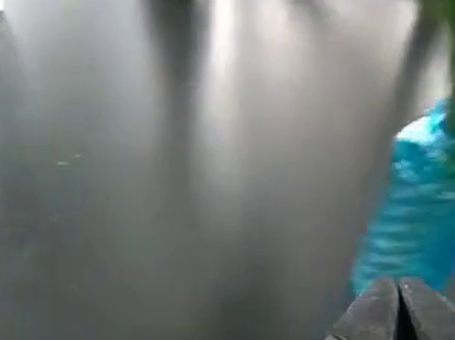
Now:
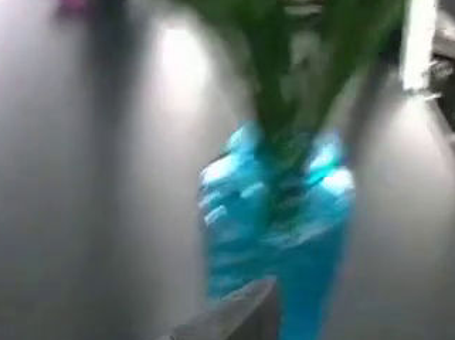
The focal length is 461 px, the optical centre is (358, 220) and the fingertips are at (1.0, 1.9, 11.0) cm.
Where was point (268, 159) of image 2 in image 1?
[453, 132]
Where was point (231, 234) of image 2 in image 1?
[412, 191]
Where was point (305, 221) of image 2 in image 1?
out of view
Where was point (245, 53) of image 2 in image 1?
out of view
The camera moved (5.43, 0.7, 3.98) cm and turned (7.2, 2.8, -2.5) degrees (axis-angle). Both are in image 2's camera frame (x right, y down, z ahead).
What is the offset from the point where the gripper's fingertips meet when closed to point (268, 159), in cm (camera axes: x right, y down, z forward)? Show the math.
Same point in image 1: (453, 132)
Lens distortion: small
With the camera's turn undone = (453, 132) rotated by (-7.2, -2.8, 2.5) degrees = (431, 195)
Shift in x = 431 - 268 = 163 px
Pixels from centre = 431 - 358 = 73 px
Depth = (focal length × move right - pixels from centre × move ahead) / shift = (461 × 5.43 - 73 × 3.98) / 163 = (2503.23 - 290.54) / 163 = 2212.69 / 163 = 13.6 cm
Right of the camera = (x - centre x) × depth / focal length = (268 - 358) × 13.6 / 461 = -2.7 cm
Down from the camera = (y - centre y) × depth / focal length = (159 - 220) × 13.6 / 461 = -1.8 cm
Offset = (right, down, depth) - fingertips = (-2.7, -1.8, 13.6) - (1.0, 1.9, 11.0) = (-3.7, -3.7, 2.6) cm
Would closing now pinch that exact spot? no
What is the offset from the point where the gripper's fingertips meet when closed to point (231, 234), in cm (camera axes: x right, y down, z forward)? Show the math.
Same point in image 1: (412, 191)
Lens distortion: small
With the camera's turn undone = (412, 191) rotated by (-7.2, -2.8, 2.5) degrees = (389, 251)
Shift in x = 389 - 231 = 158 px
Pixels from centre = 389 - 358 = 31 px
Depth = (focal length × move right - pixels from centre × move ahead) / shift = (461 × 5.43 - 31 × 3.98) / 158 = (2503.23 - 123.38) / 158 = 2379.85 / 158 = 15.1 cm
Right of the camera = (x - centre x) × depth / focal length = (231 - 358) × 15.1 / 461 = -4.2 cm
Down from the camera = (y - centre y) × depth / focal length = (234 - 220) × 15.1 / 461 = 0.5 cm
Offset = (right, down, depth) - fingertips = (-4.2, 0.5, 15.1) - (1.0, 1.9, 11.0) = (-5.2, -1.4, 4.1) cm
Would closing now pinch that exact spot? no
